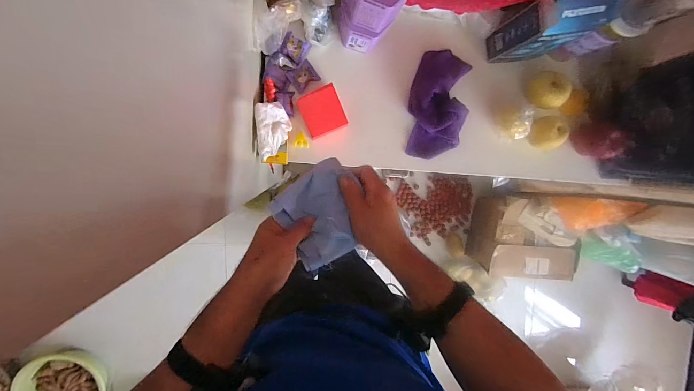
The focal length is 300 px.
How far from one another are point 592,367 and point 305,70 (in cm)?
234.8

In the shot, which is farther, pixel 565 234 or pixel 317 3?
pixel 565 234

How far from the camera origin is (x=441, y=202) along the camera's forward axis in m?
1.524

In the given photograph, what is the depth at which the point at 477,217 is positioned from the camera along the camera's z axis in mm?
1505

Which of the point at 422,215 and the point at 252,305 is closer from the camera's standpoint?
the point at 252,305

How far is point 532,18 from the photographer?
0.574 meters

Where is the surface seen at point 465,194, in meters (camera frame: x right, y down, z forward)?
(0.599, -0.004, 1.528)

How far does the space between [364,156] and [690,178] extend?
0.773 m

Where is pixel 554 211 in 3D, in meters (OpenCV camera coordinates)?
(0.890, 0.068, 1.304)

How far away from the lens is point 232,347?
355mm

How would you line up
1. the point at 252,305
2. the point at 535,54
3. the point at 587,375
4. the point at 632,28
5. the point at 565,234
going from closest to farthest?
1. the point at 252,305
2. the point at 632,28
3. the point at 535,54
4. the point at 565,234
5. the point at 587,375

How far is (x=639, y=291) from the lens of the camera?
1588 millimetres

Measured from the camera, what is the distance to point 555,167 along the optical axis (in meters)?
0.797

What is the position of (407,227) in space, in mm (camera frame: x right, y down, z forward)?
(295, 157, 1475)

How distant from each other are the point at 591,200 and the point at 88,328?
2287 mm

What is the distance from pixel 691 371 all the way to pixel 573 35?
7.987 ft

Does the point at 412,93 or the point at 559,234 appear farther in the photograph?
the point at 559,234

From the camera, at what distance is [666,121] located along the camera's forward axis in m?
0.635

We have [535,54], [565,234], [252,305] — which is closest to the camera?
[252,305]

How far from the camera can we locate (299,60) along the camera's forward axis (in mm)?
663

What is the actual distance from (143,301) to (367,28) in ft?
5.957

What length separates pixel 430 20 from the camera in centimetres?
68.4

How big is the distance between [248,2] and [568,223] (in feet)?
4.675
